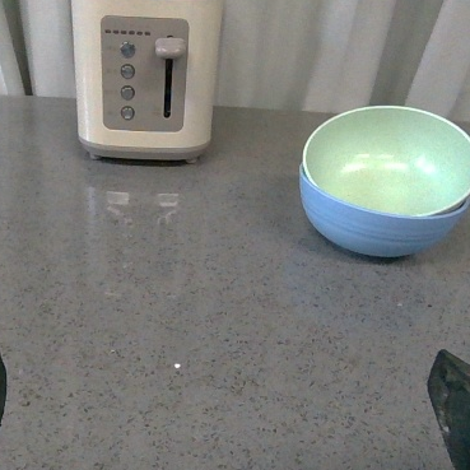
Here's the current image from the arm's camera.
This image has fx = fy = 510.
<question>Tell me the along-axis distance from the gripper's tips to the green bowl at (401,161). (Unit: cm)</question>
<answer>Looks like 35.4 cm.</answer>
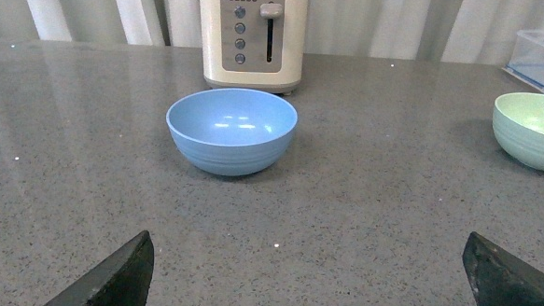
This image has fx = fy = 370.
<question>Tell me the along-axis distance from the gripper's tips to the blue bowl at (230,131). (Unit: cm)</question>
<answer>Looks like 32.3 cm.</answer>
